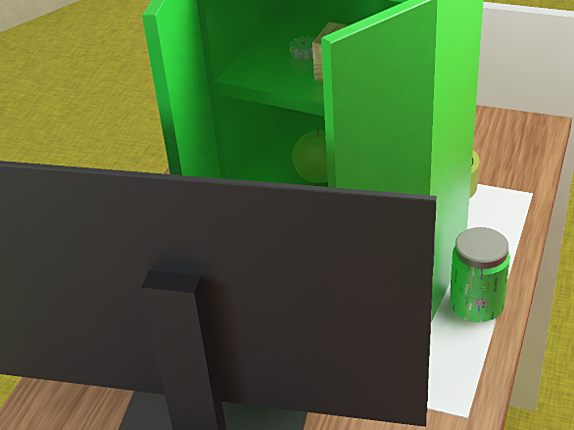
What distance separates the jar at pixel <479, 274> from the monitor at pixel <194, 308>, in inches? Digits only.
16.3
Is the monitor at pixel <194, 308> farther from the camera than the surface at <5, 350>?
Nope.
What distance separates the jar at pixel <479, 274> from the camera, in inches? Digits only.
49.1
